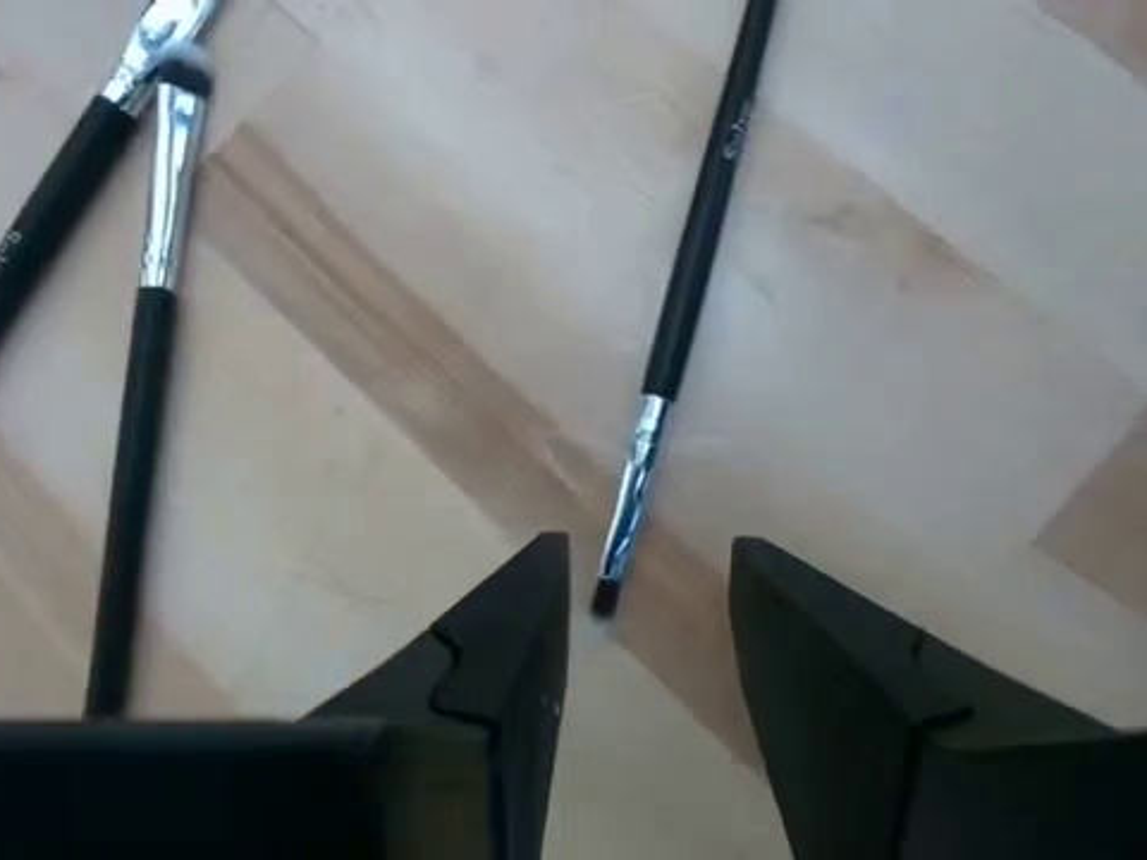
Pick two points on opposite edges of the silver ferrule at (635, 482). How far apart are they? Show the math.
Physical size ≈ 3.1 cm
Edges: (612, 578), (657, 397)
Apparent size = √((657 - 612)² + (578 - 397)²) = 187 px
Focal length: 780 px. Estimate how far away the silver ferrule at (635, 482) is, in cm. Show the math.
Depth = focal length · physical size / apparent size = 780 · 3.1 / 187 = 12.9 cm
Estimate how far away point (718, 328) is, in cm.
13.4
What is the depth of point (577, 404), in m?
0.13
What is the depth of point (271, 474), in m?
0.14
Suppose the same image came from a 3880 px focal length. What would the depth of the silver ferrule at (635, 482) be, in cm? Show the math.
Depth = focal length · physical size / apparent size = 3880 · 3.1 / 187 = 64.3 cm
